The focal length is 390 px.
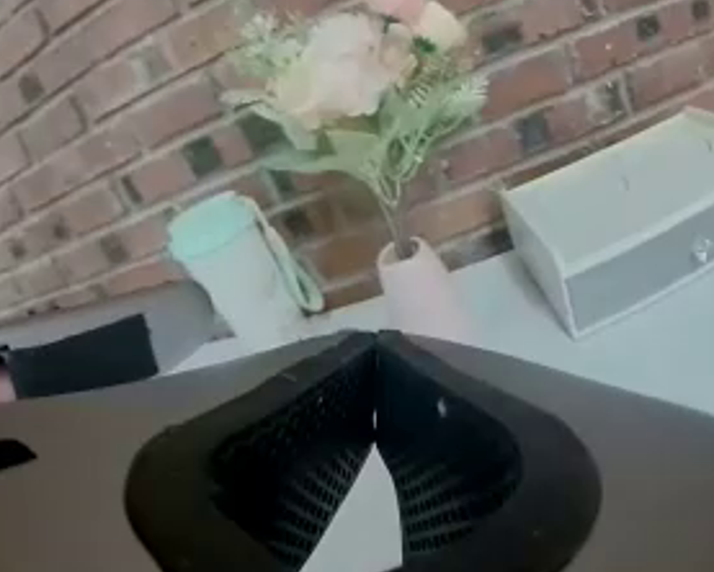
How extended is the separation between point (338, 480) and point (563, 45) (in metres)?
0.421

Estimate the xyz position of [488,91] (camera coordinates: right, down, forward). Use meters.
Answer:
(0.138, -0.194, 0.352)

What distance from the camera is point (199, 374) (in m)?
0.096

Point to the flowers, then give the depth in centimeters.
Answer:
[351,78], 19.7 centimeters

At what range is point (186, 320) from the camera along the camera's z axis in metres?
0.111

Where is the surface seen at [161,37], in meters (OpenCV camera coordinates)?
(-0.215, -0.247, 0.328)

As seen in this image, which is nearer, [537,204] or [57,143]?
[537,204]

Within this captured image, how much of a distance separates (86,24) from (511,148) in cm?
50.5

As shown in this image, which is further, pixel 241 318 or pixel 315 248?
pixel 315 248

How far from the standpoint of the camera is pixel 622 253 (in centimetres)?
26.0

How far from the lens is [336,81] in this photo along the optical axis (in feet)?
0.648

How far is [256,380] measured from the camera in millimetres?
94

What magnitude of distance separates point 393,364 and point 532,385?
0.035 metres

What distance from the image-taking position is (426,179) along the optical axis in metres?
0.412

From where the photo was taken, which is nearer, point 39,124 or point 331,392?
point 331,392

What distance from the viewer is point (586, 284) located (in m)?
0.274

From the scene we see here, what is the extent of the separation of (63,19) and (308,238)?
0.393 meters

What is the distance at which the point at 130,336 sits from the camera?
0.098 metres
